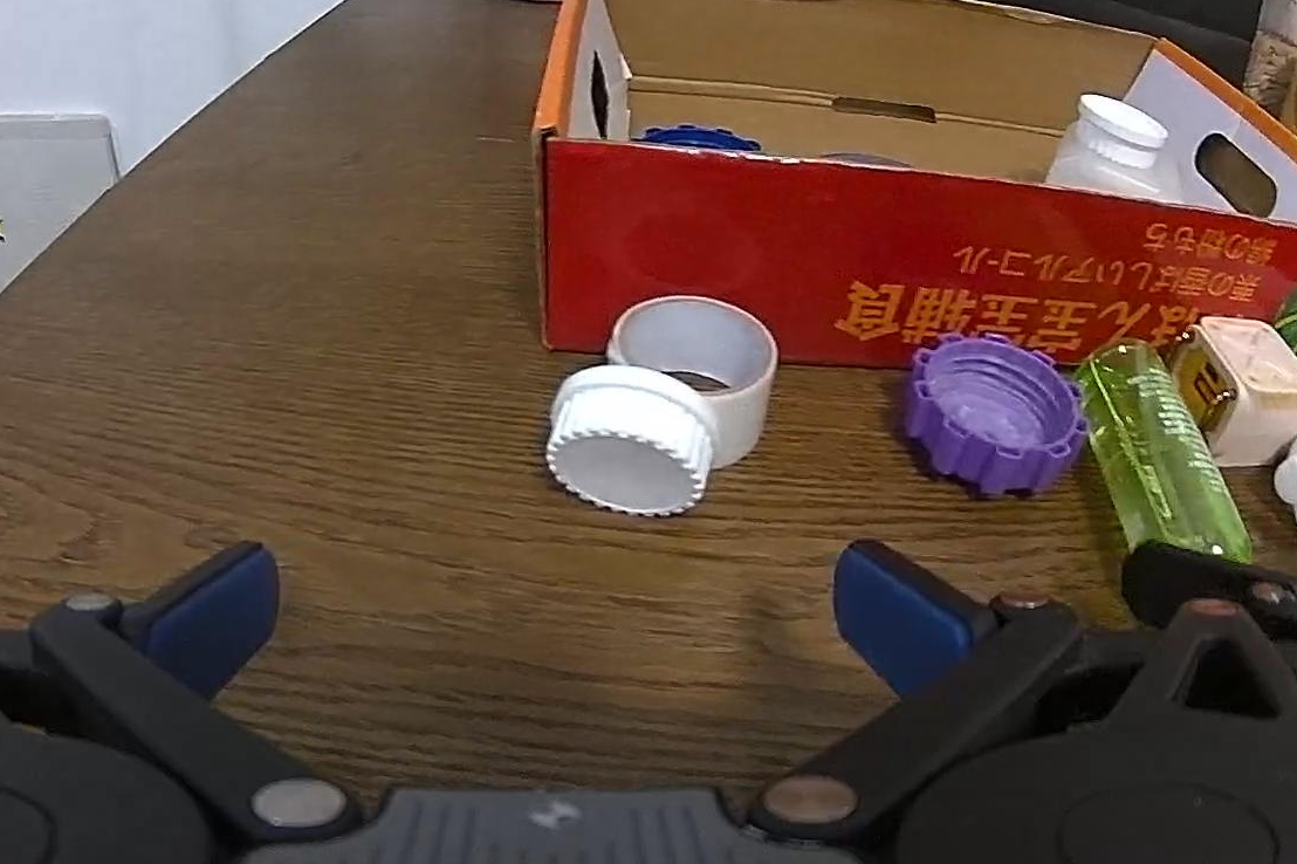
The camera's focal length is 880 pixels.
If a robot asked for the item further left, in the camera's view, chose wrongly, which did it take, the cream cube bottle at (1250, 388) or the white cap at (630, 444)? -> The cream cube bottle.
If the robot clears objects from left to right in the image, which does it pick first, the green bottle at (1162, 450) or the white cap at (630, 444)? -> The white cap.
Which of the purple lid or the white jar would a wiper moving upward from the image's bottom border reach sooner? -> The purple lid.
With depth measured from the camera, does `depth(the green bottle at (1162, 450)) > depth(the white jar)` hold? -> No.
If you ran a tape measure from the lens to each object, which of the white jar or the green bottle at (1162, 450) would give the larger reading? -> The white jar.
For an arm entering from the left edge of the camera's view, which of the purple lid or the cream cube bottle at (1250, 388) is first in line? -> The purple lid.
